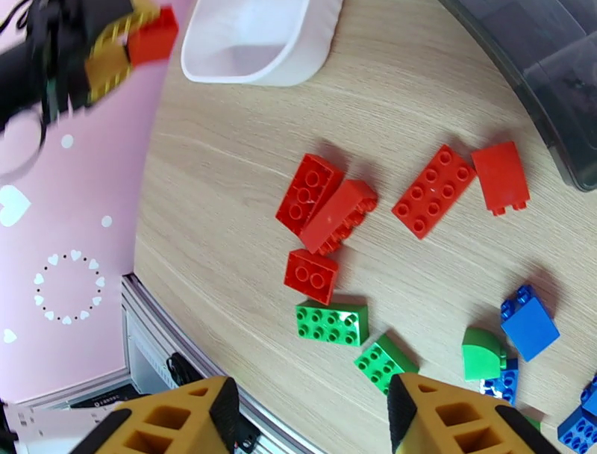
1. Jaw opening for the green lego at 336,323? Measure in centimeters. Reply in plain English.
A gripper closing on the green lego at 336,323 needs an opening of about 3.4 cm.
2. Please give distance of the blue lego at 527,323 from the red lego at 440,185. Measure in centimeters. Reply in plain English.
The distance from the blue lego at 527,323 to the red lego at 440,185 is 11.4 cm.
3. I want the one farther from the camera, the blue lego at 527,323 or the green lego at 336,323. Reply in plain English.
Between the blue lego at 527,323 and the green lego at 336,323, the greater distance from the camera belongs to the green lego.
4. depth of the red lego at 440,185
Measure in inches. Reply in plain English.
Seen from the camera, the red lego at 440,185 lies at a depth of 7.9 in.
